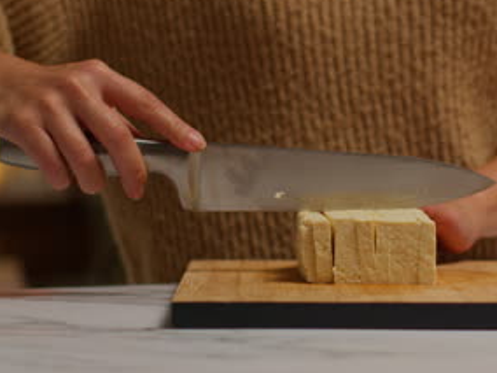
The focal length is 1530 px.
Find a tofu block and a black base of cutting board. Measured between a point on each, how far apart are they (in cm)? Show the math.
Tofu block: pixel (366, 246), depth ~ 110.3 cm
Black base of cutting board: pixel (378, 303), depth ~ 102.5 cm
Offset in the image plane ~ 3.7 cm
Depth offset = 110.3 - 102.5 = 7.8 cm
Straight-line distance = sqrt(offset in the image plane**2 + depth offset**2) = sqrt(3.7**2 + 7.8**2) = 8.6 cm
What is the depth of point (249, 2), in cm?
136.6
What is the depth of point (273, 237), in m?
1.391
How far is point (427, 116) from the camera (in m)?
1.414
